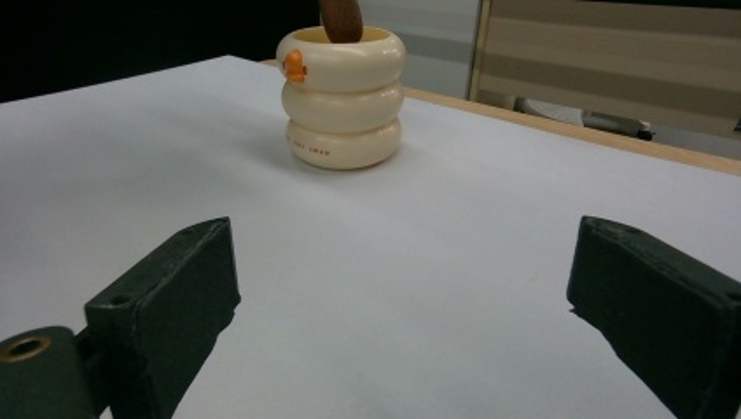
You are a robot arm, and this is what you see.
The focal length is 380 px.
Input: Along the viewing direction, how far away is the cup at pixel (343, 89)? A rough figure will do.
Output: 28 cm
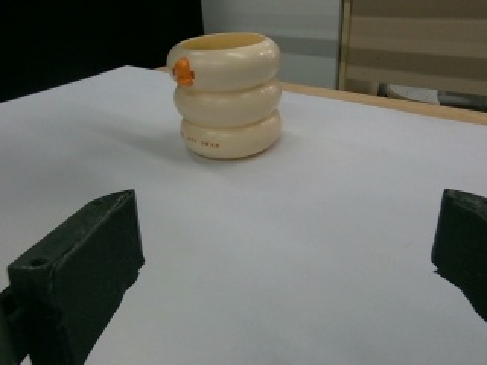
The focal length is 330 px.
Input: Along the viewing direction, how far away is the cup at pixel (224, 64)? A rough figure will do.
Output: 26 cm
